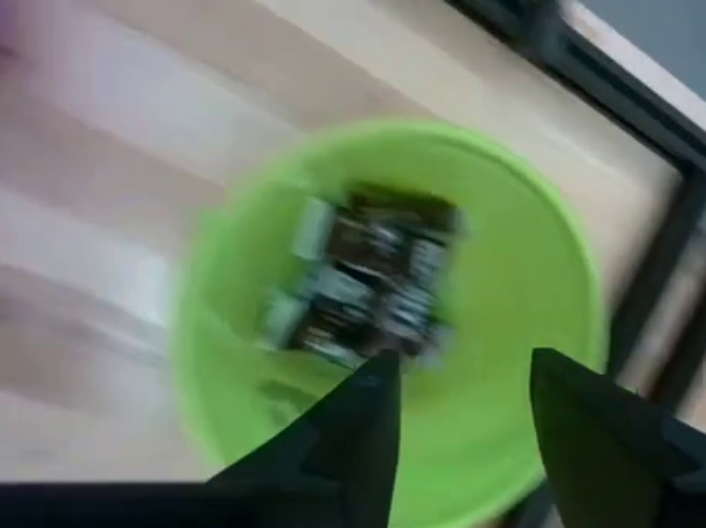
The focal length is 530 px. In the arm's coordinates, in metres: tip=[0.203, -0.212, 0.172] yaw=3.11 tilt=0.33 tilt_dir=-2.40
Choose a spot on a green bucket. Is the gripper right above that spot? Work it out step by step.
Green bucket: at (561, 325)
Going straight down, the gripper lands at: (374, 282)
Error right in the picture ≈ 0.065 m
Error up in the picture ≈ -0.010 m
Picture right, in the arm's axes = (cos(yaw), sin(yaw)) = (cos(3.11), sin(3.11)) = (-1.000, 0.032)
Picture up, in the arm's axes = (-sin(yaw), cos(yaw)) = (-0.032, -1.000)
Move = error right * picture right + error up * picture up = 0.065 * (-1.000, 0.032) + (-0.010) * (-0.032, -1.000) = (-0.065, 0.012) m
Target = tip + move = (0.203, -0.212) + (-0.065, 0.012) = (0.138, -0.200) m
Distance to move = sqrt((-0.065)^2 + 0.012^2) = 0.066 m
Lined up (within 0.02 m)? 0.066 >= 0.02, so no
